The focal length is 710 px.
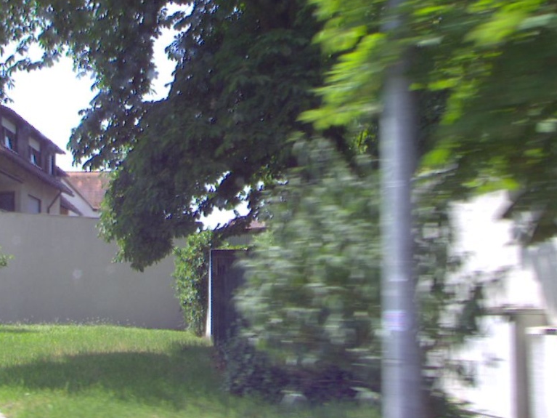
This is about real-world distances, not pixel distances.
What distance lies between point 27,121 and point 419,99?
2957cm

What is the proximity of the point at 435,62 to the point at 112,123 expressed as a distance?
1210 cm

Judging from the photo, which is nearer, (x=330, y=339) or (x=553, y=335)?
(x=330, y=339)

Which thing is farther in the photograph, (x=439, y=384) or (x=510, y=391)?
(x=510, y=391)

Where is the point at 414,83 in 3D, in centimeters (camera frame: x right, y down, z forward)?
(61, -55, 344)

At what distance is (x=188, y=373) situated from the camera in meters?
10.1

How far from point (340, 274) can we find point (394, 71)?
1.30 m

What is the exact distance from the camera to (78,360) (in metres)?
11.5

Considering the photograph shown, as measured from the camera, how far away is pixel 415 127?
3398 millimetres

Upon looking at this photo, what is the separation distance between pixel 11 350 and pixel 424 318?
1029cm

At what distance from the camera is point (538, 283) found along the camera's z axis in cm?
610

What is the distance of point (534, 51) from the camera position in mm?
3167

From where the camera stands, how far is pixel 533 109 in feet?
10.3

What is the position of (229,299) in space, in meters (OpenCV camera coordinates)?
(-0.81, 1.41, 11.44)

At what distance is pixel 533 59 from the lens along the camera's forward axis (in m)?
3.13

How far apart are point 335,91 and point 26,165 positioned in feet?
90.6

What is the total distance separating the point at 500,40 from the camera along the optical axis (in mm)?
2863

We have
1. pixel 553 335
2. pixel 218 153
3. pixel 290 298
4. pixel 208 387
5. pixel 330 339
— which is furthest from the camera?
pixel 218 153

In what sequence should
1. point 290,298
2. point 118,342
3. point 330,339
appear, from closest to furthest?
point 330,339, point 290,298, point 118,342

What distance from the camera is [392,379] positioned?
405cm

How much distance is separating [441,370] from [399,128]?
1.39m

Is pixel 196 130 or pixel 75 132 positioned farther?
pixel 75 132

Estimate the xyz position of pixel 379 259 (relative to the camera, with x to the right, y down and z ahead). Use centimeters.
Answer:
(51, 25, 376)
